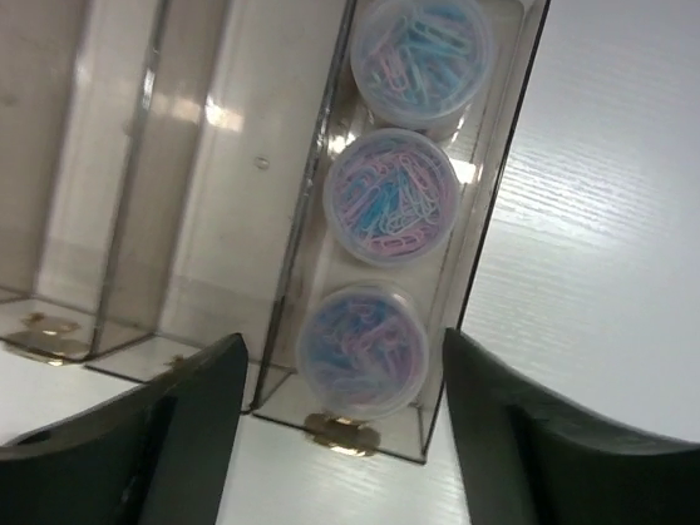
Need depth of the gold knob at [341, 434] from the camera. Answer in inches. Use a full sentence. Measured from the camera, the gold knob at [341, 434] is 9.0 in away.
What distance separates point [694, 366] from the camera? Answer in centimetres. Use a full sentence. Along the camera's viewing axis, point [694, 366] is 24.8 cm out.
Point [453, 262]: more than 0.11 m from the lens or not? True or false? True.
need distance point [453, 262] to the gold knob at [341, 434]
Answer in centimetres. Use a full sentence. The distance of point [453, 262] from the gold knob at [341, 434] is about 10.3 cm.
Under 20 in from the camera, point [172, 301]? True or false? True.
